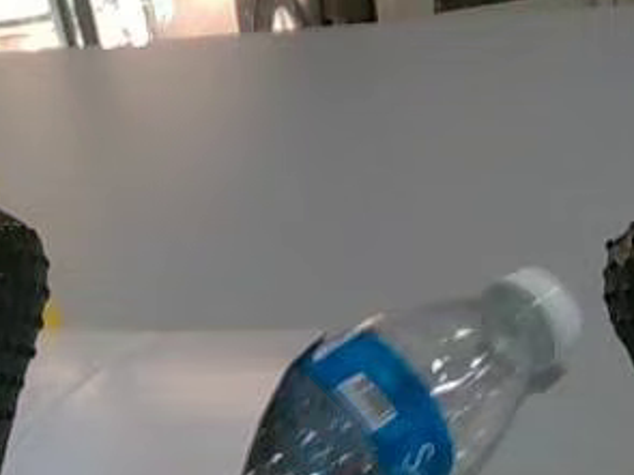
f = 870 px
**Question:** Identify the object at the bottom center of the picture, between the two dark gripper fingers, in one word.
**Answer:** Bottle

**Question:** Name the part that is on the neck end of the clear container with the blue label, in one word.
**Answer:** Cap

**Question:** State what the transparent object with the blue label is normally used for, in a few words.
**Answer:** Holding drinks

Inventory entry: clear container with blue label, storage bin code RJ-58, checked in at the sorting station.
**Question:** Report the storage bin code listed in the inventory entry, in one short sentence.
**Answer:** The storage bin code is RJ-58.

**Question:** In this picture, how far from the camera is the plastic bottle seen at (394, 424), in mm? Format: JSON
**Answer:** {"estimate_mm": 215}

